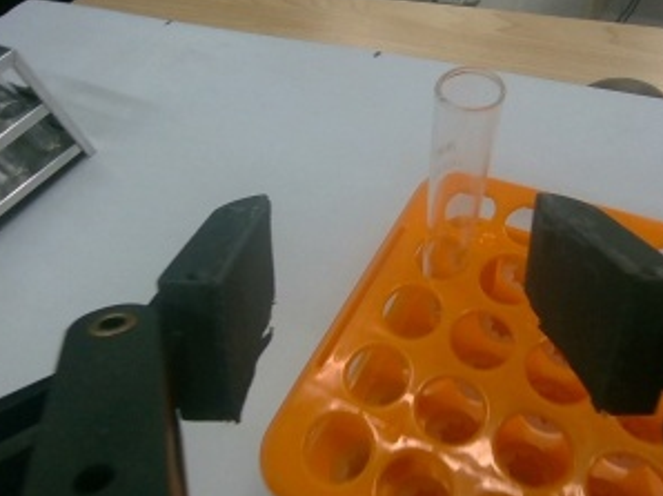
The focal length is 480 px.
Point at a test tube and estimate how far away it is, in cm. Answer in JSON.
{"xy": [470, 87], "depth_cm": 10.7}
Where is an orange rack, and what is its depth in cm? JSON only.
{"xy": [437, 412], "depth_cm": 13.2}
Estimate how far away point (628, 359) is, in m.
0.07
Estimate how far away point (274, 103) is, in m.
0.30
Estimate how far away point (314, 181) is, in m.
0.26
